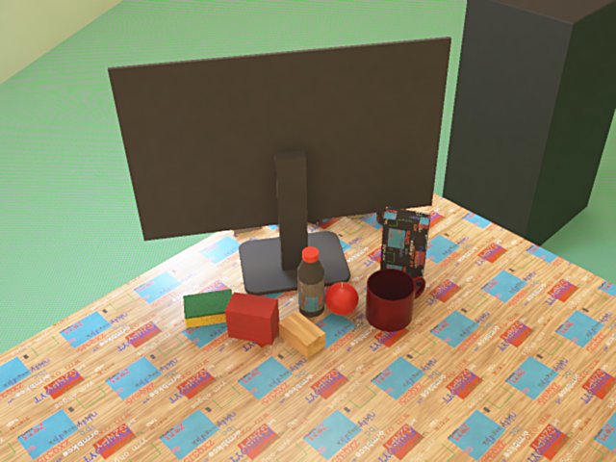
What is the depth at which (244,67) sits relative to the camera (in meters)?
1.167

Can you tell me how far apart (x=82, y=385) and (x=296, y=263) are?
474 mm

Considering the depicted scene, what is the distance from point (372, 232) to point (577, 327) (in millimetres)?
470

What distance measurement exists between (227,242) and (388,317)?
0.428 metres

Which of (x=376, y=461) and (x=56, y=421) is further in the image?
(x=56, y=421)

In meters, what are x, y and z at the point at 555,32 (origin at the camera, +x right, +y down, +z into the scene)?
(0.812, -0.651, 2.262)

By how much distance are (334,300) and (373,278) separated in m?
0.088

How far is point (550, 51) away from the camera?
2308 millimetres

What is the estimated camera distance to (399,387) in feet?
3.940

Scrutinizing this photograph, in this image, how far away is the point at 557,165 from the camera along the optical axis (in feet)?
8.724

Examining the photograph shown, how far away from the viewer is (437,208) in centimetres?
160.5

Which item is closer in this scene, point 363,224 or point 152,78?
point 152,78

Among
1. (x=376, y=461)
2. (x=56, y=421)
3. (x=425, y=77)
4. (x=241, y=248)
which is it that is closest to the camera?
(x=376, y=461)

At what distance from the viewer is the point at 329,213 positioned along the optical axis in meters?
1.390

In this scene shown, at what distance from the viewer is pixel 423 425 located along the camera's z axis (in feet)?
3.734

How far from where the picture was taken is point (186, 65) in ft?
3.761

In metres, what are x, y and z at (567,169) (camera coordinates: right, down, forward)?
(1.035, -0.244, 2.757)
